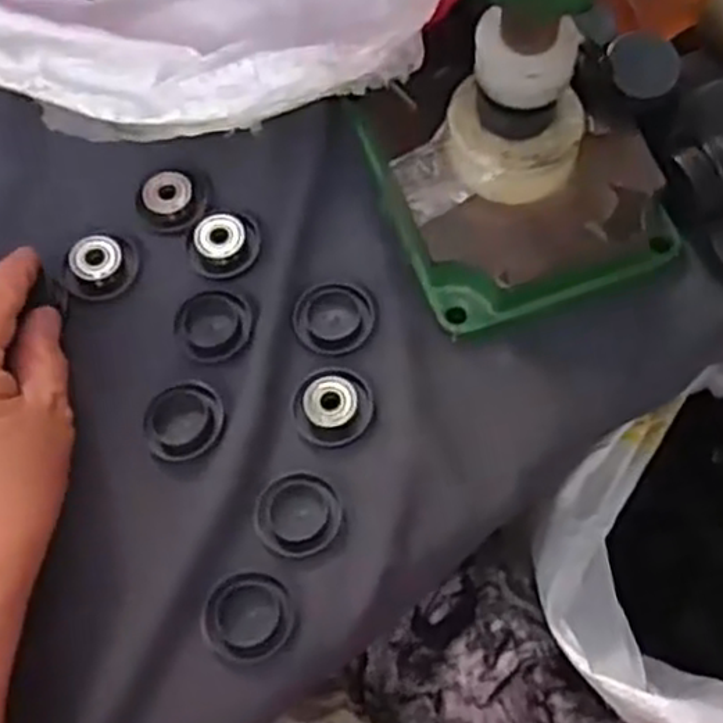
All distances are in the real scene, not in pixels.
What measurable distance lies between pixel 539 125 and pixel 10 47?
231 mm

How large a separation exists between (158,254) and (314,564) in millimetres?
159

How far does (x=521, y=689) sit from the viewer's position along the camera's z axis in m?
0.41

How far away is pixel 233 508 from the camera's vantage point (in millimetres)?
379

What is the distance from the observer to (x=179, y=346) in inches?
16.17

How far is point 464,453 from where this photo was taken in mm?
382

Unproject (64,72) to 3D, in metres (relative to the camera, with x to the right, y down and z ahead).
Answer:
(-0.128, -0.125, 0.420)

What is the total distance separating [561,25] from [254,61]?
13.6 centimetres

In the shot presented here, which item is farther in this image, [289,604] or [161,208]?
[161,208]

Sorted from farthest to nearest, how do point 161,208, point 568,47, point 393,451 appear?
point 161,208 → point 393,451 → point 568,47

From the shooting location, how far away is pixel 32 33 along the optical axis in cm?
40.8

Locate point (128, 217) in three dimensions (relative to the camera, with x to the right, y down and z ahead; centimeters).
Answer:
(-10.5, -6.6, 43.9)

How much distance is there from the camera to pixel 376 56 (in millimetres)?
374

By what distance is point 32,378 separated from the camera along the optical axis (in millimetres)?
368

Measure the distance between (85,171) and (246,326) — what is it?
0.365 feet

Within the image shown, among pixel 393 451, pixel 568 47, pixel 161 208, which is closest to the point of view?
pixel 568 47

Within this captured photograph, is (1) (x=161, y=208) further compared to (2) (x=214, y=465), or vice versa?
(1) (x=161, y=208)

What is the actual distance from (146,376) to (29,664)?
4.69 inches

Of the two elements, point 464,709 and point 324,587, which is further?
point 464,709

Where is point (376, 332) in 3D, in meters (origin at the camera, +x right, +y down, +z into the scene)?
(0.007, -0.013, 0.405)

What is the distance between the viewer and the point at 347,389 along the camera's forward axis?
392 mm

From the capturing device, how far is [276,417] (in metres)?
0.39

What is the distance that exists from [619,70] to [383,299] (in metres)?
0.14
